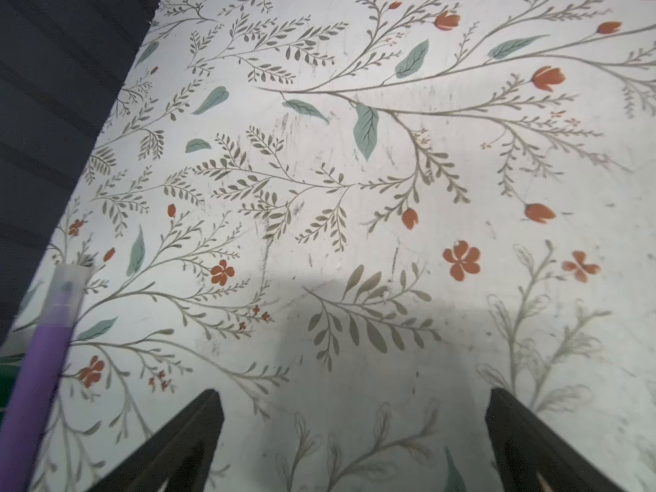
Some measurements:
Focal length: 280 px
the spot at pixel column 28, row 350 depth value: 17.4 cm.
the spot at pixel column 28, row 350 to the spot at pixel column 584, row 68 dist: 33.9 cm.
sensor-to-purple pen at pixel column 39, row 374 distance: 17.4 cm.
the spot at pixel column 584, row 68 vs the spot at pixel column 46, row 91 nearer: The spot at pixel column 584, row 68.
the spot at pixel column 25, row 335 → the purple pen at pixel column 39, row 374 length: 4.1 cm.
